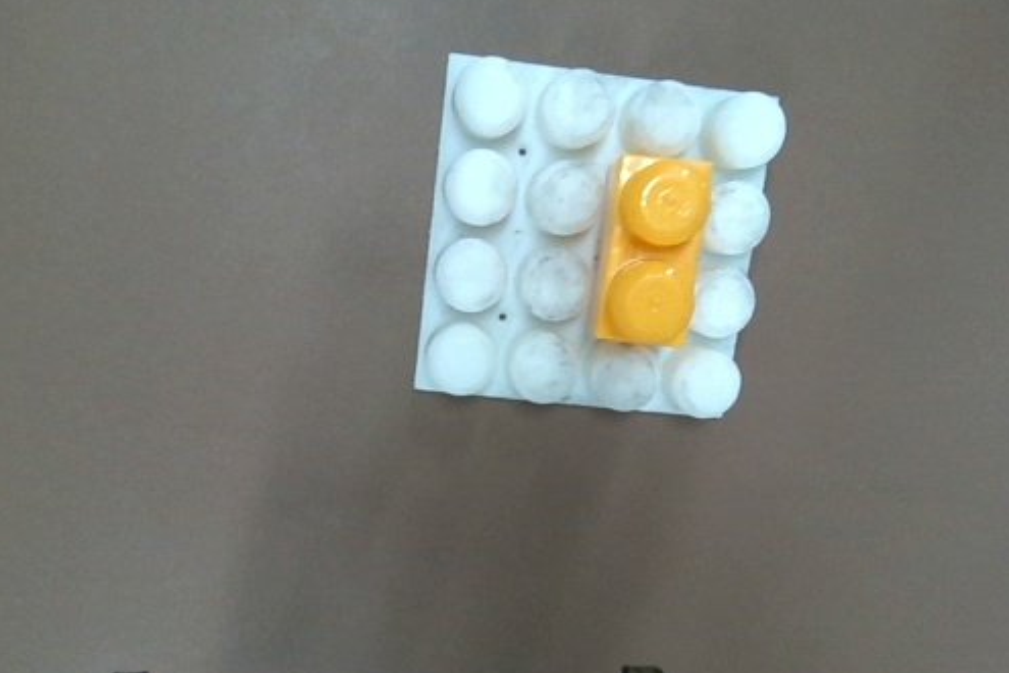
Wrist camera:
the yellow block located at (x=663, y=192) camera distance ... 25cm
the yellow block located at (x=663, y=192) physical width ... 3cm
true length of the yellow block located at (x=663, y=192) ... 6cm
